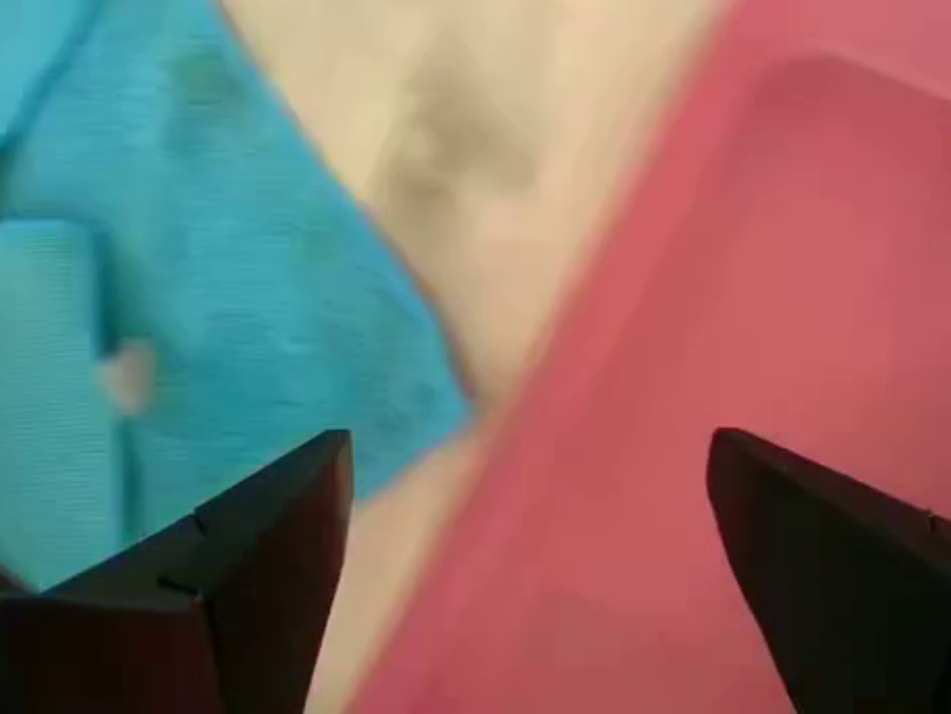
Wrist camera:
Distance from the fingertips to the teal towel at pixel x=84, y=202: 0.189 meters.
